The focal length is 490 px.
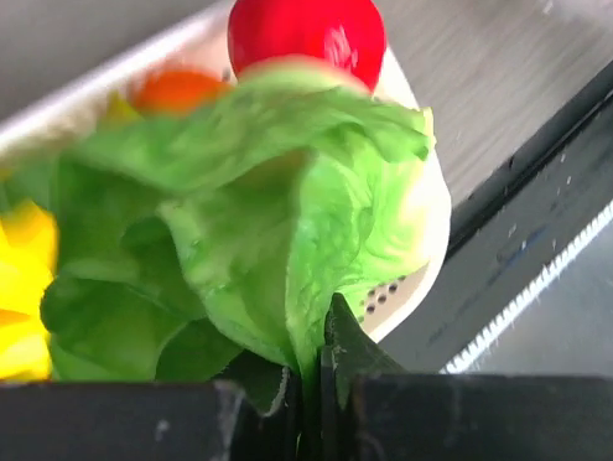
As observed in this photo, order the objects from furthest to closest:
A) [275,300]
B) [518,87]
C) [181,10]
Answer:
1. [518,87]
2. [181,10]
3. [275,300]

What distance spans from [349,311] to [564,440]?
0.299 feet

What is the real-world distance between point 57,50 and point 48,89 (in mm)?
24

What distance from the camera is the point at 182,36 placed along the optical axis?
24.4 cm

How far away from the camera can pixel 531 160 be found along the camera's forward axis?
508mm

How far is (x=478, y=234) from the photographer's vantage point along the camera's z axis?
0.482 meters

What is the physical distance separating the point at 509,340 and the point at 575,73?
11.56 inches

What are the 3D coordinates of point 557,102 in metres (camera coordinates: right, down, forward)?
(0.253, -0.129, 0.478)

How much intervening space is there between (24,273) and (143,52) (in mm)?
121

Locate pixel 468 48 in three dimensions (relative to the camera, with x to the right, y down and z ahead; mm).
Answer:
(141, -158, 418)

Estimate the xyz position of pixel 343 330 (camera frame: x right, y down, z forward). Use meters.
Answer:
(0.008, 0.022, 0.108)

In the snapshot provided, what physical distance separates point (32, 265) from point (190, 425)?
0.241m

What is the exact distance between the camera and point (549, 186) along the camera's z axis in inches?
19.87

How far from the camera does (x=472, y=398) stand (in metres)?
0.033

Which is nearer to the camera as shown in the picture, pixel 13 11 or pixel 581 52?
pixel 13 11

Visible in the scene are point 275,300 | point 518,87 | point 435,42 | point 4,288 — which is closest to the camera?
point 275,300

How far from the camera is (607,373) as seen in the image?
2.133ft

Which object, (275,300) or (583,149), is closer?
(275,300)

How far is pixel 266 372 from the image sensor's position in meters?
0.085

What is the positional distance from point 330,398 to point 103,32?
30.7 cm

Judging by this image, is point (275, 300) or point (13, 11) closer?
point (275, 300)

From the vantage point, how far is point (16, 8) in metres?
0.288

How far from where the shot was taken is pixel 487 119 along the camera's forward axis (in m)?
0.448
